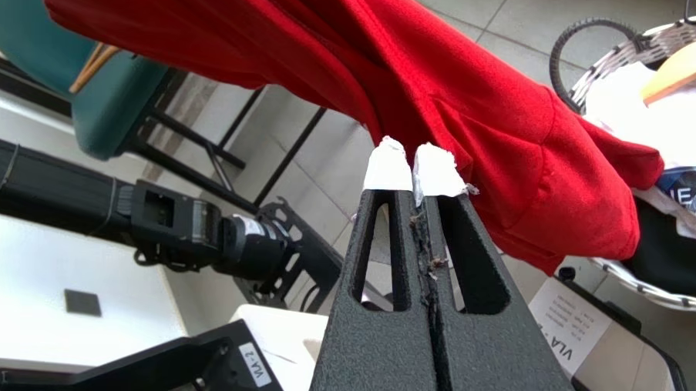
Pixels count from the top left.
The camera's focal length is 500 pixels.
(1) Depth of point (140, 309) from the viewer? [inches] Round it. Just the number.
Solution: 59
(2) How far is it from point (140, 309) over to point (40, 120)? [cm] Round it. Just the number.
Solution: 88
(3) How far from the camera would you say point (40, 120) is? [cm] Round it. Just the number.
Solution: 187
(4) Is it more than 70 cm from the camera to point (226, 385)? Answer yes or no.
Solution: no
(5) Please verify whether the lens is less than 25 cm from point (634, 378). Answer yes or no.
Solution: no
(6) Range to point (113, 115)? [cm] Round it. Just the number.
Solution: 109
